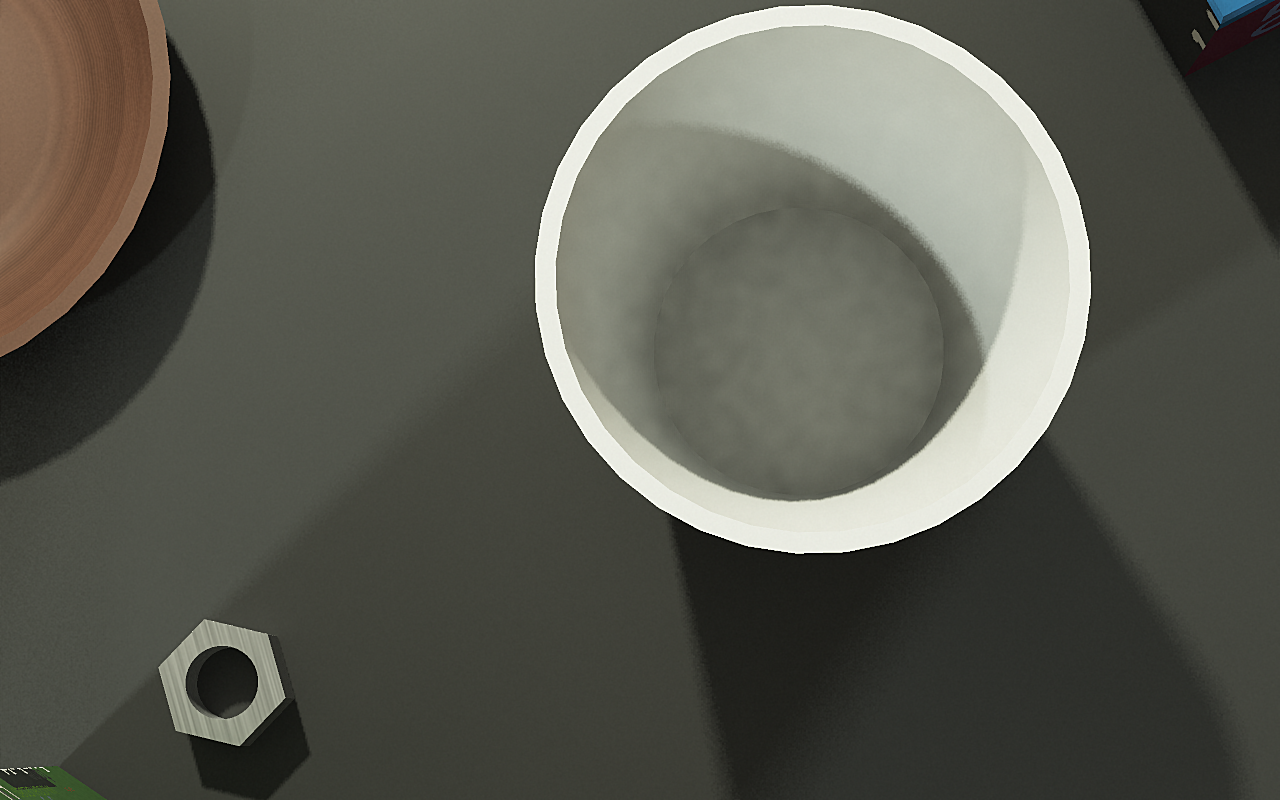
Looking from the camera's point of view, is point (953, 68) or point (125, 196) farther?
point (125, 196)

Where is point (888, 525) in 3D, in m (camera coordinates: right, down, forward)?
(0.035, 0.018, 0.388)

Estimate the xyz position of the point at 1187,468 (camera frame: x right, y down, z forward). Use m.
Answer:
(0.094, 0.012, 0.469)

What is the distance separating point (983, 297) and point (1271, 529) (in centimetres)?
7.1

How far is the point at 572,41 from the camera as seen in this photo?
1.580ft

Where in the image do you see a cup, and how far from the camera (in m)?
(812, 279), 0.471 m

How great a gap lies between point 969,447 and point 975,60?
0.06 metres

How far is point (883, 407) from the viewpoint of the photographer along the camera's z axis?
1.535ft

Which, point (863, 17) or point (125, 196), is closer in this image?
point (863, 17)

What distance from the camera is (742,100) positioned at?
421 mm

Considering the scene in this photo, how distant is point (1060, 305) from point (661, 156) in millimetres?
69

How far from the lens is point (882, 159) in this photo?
0.44m

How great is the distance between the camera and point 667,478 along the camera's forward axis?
40.1 cm

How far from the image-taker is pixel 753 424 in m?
0.47

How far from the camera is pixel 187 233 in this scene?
48.0cm

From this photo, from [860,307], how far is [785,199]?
0.074 ft

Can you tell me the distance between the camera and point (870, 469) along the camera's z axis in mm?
467

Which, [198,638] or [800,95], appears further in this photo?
[198,638]
